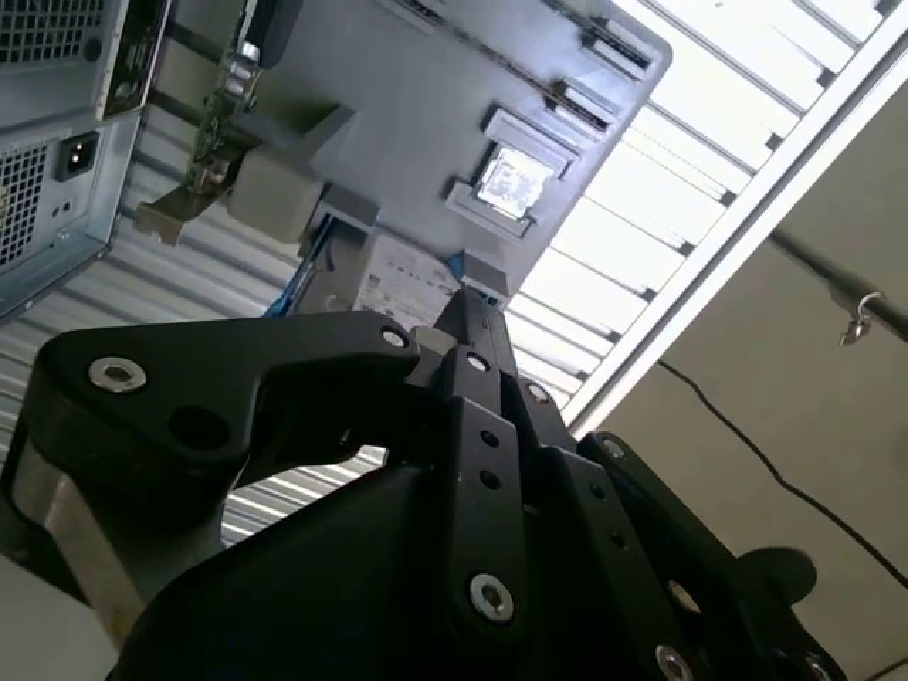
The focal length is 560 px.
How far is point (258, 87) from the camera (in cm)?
31.6
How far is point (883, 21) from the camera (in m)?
0.304
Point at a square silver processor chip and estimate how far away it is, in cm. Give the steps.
Pixel: (515, 178)
Opposite edges: (485, 168), (539, 197)
Size in pixels = sqrt((539 - 485)**2 + (197 - 168)**2) = 61 px
Actual size ~ 3.6 cm
Distance = focal length * actual size / size in pixels = 560 * 3.6 / 61 = 33.0 cm
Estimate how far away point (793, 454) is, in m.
1.555
